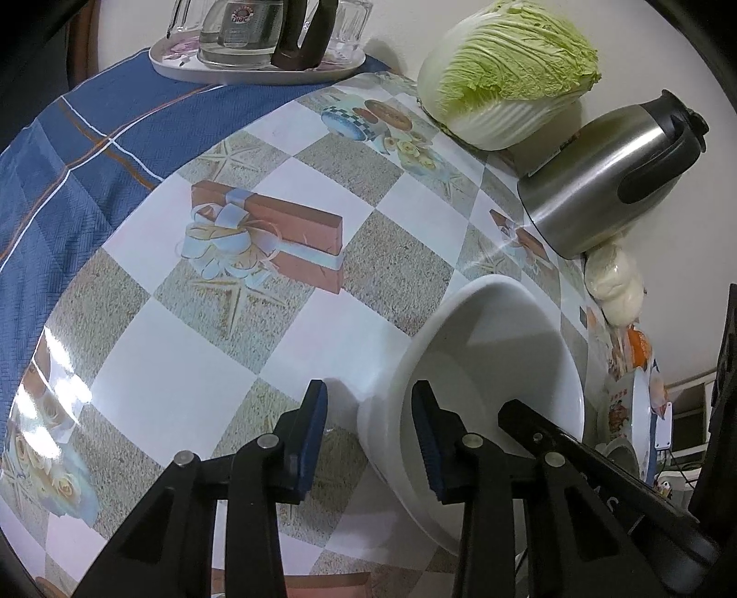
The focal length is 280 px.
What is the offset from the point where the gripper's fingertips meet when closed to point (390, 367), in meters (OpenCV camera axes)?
(0.013, -0.008, 0.015)

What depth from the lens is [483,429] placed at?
0.14 m

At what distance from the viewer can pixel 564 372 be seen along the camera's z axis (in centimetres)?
11.2

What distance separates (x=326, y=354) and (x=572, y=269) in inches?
13.19

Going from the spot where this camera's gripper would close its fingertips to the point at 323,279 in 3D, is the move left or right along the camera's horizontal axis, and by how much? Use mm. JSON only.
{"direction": "left", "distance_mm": 23}

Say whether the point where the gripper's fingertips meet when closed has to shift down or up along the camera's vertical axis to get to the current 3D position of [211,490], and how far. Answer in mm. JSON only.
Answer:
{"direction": "down", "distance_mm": 17}

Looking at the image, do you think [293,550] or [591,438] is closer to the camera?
[293,550]

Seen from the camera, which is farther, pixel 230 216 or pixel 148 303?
pixel 230 216

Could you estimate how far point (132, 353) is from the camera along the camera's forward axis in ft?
0.31

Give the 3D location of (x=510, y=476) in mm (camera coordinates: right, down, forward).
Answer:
(39, 44, 60)

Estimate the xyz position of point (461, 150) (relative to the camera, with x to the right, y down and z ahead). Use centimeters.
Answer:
(10.6, -18.5, 26.4)

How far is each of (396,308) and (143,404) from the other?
0.14m

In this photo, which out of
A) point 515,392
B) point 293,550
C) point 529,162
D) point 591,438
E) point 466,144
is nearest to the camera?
point 293,550

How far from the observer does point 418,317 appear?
0.16 meters

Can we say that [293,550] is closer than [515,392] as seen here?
Yes

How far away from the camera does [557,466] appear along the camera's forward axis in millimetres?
58

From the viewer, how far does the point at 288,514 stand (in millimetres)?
102

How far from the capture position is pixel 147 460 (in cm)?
8.3

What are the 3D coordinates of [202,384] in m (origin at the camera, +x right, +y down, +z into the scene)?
(-0.072, 0.030, 0.106)

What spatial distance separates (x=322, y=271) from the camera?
0.482ft

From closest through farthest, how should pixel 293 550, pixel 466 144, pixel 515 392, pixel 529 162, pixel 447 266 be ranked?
pixel 293 550
pixel 515 392
pixel 447 266
pixel 466 144
pixel 529 162

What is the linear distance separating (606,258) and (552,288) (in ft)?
0.43

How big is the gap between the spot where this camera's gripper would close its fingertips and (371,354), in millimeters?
20

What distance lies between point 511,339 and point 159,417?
0.542ft

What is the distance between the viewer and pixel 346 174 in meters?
0.18

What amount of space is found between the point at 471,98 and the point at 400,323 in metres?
0.23

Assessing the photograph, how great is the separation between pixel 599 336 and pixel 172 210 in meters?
0.44
